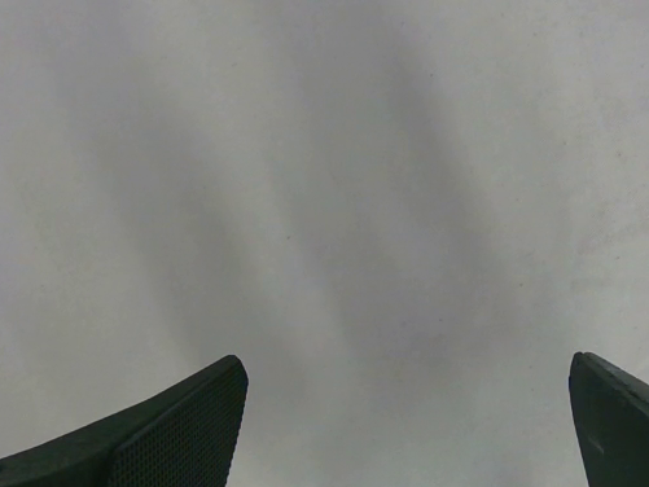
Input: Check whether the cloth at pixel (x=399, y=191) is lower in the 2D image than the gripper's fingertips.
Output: No.
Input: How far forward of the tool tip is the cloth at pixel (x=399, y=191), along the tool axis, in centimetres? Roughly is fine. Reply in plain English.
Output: That'd be 8cm.
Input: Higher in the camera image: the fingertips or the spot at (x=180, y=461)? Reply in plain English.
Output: In the camera image, the fingertips appear higher than the spot at (x=180, y=461).
